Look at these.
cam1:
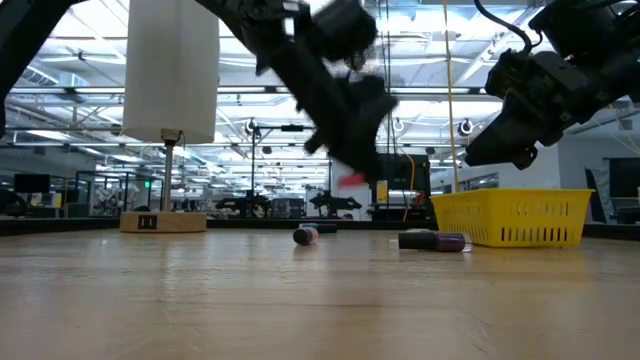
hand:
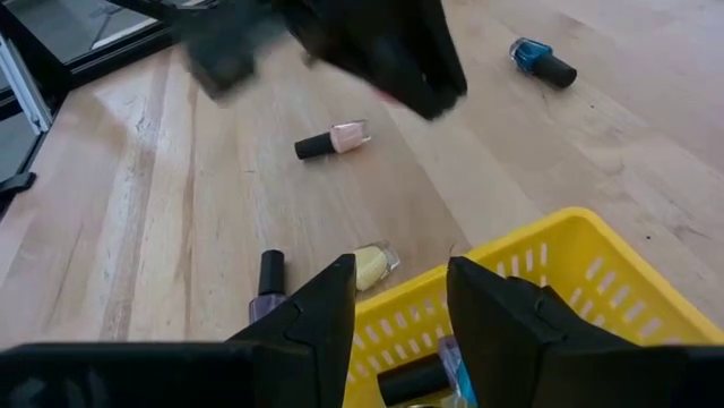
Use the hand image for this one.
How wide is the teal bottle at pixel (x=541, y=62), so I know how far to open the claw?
2.5 cm
